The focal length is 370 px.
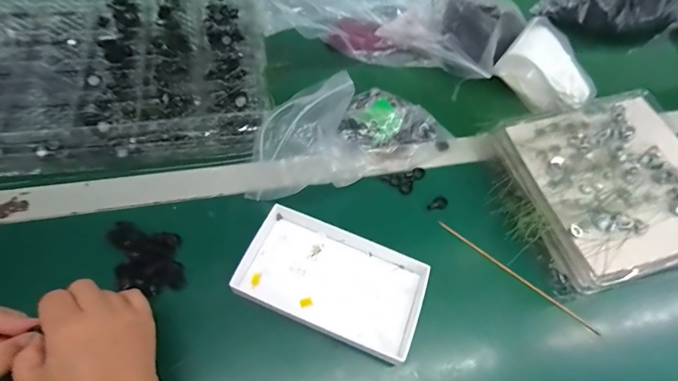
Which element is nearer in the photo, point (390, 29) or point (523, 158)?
point (523, 158)

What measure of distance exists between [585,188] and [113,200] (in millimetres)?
526

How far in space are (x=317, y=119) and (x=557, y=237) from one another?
0.285m

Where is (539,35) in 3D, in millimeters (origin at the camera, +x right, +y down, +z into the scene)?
(306, -236, 567)

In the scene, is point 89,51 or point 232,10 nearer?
point 89,51

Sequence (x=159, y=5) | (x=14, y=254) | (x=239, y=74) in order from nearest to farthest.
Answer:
(x=14, y=254)
(x=239, y=74)
(x=159, y=5)

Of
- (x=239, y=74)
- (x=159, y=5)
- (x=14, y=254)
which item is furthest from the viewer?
(x=159, y=5)

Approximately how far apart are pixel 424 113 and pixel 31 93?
0.481 meters

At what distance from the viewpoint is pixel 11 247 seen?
375mm

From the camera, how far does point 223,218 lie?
0.416 meters

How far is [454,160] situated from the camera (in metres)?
0.500

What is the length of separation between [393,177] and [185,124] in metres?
0.258

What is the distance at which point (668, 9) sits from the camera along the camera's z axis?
2.289 feet

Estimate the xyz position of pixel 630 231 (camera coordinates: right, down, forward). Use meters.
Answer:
(0.299, 0.042, 0.381)

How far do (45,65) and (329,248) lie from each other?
1.406 feet

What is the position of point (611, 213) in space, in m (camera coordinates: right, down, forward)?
(0.287, 0.024, 0.391)

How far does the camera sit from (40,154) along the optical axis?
16.26 inches

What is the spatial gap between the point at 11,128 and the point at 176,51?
0.213m

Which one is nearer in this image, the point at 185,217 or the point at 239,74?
the point at 185,217

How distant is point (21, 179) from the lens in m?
0.416

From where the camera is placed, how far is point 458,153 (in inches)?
19.75

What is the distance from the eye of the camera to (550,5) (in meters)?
0.718

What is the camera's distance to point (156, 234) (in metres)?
0.390
